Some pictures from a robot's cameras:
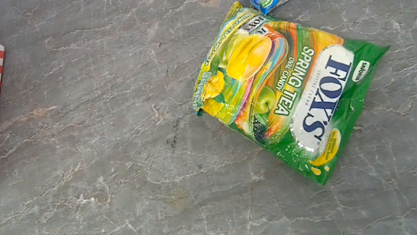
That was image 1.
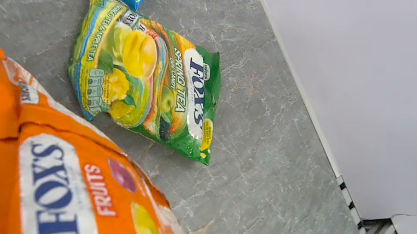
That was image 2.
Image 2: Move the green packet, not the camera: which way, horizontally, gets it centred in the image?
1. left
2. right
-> 2
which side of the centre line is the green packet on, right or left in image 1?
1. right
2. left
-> 1
